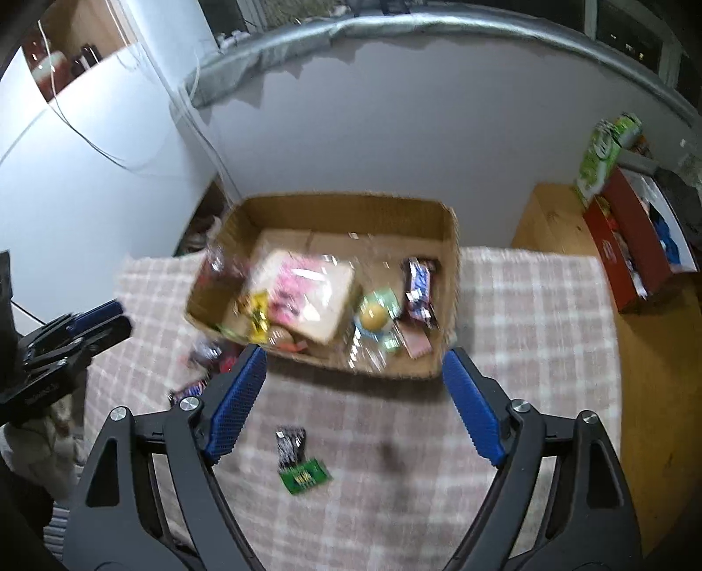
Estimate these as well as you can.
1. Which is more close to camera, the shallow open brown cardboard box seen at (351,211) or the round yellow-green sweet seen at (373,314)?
The round yellow-green sweet
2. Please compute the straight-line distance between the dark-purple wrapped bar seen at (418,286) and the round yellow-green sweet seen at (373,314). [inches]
About 2.0 inches
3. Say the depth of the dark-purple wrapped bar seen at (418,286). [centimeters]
About 24.6 centimeters
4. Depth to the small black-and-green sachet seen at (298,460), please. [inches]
About 8.1 inches
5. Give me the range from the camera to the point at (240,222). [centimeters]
About 31.8 centimeters
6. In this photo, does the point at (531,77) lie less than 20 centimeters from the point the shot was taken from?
No
